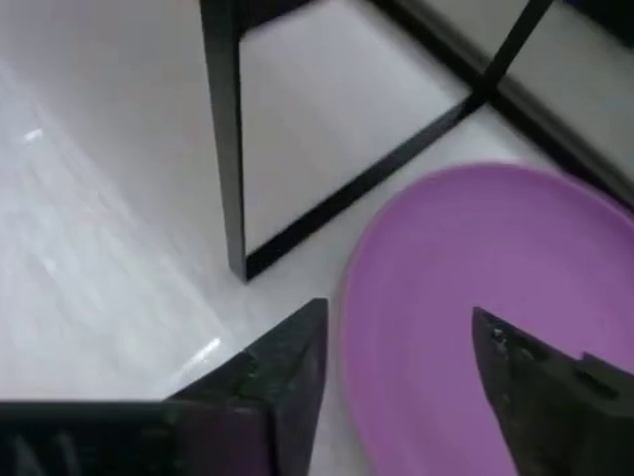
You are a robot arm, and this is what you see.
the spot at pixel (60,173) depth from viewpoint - 21.1 centimeters
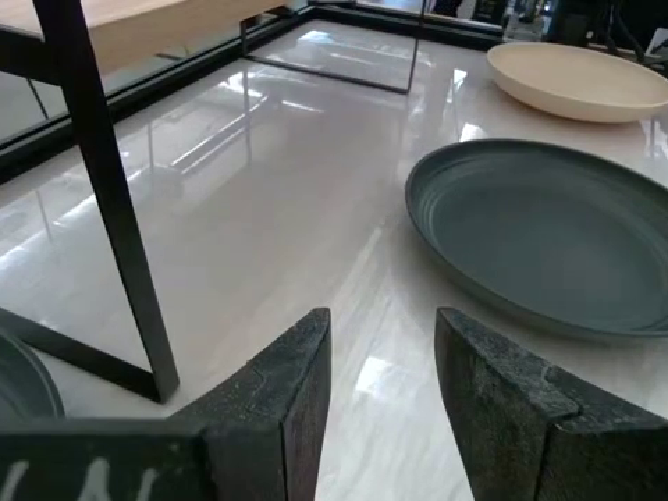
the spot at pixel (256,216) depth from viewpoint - 31.8 centimeters
